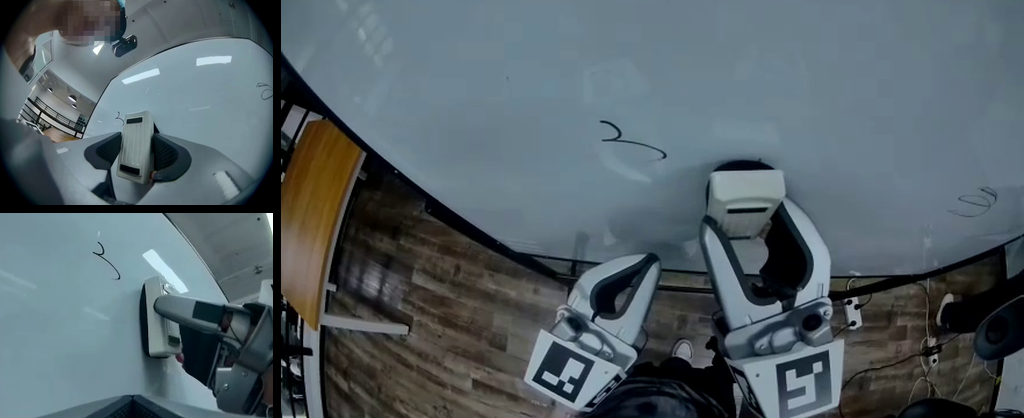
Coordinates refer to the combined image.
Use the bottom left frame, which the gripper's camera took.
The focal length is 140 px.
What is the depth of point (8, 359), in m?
0.089
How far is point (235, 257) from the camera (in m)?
1.729
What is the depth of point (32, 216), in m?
0.123
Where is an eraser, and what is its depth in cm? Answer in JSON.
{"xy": [157, 318], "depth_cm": 17.4}
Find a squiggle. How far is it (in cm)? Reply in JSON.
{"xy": [105, 261], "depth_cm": 18.1}
